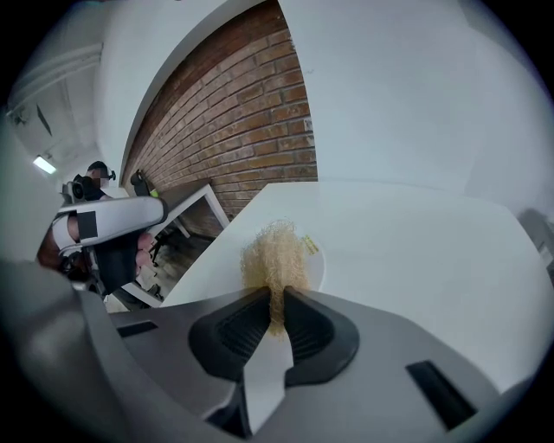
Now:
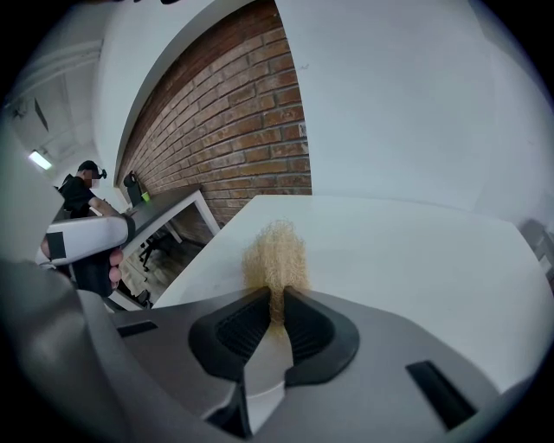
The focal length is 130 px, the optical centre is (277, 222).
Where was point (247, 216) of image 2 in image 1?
[262, 200]
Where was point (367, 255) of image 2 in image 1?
[367, 224]
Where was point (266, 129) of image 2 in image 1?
[273, 124]
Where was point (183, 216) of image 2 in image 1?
[192, 211]
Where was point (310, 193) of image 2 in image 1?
[316, 181]
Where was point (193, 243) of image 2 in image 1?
[201, 237]
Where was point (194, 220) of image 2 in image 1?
[203, 214]
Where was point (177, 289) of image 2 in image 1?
[205, 259]
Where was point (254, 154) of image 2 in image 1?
[262, 148]
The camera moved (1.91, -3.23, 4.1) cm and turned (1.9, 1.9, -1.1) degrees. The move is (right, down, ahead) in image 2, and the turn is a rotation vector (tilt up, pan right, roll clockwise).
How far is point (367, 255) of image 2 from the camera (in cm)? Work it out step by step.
In image 1: (367, 224)
Lens distortion: too large to triangulate
Estimated depth ~ 15.1 cm
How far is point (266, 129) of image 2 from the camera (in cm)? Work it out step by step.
In image 1: (273, 124)
Lens distortion: too large to triangulate
Estimated depth ~ 41.0 cm
